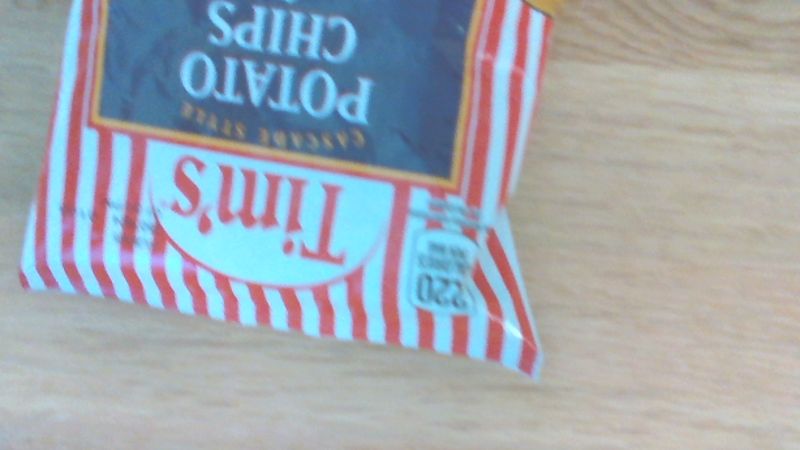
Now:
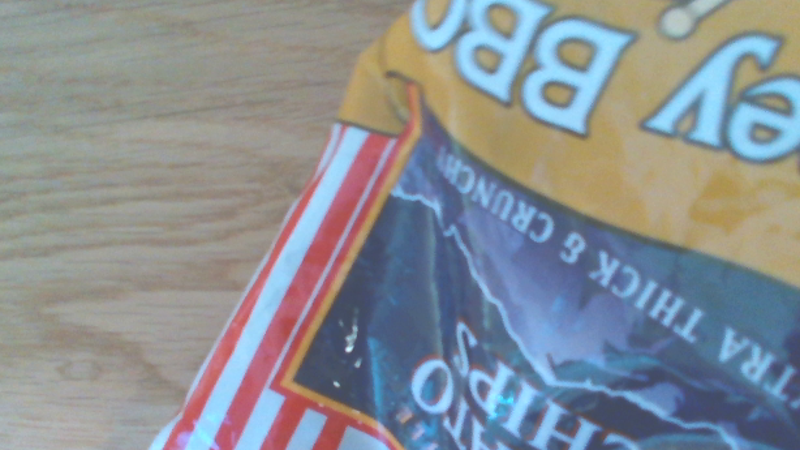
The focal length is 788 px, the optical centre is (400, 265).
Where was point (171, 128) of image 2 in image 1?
out of view
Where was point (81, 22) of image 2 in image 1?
out of view
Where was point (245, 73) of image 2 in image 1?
out of view
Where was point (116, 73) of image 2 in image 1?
out of view
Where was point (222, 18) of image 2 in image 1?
out of view
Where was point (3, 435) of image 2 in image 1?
out of view
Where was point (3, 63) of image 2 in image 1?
out of view
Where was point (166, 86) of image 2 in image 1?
out of view
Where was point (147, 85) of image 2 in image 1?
out of view
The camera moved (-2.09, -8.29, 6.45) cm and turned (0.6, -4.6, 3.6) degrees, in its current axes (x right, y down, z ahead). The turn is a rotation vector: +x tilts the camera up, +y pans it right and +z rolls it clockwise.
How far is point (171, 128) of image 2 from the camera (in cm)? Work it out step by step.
Match in image 1: out of view, so can't triangulate
Depth ≈ 16.6 cm
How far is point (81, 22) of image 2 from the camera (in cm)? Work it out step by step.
Match in image 1: out of view, so can't triangulate
Depth ≈ 17.0 cm
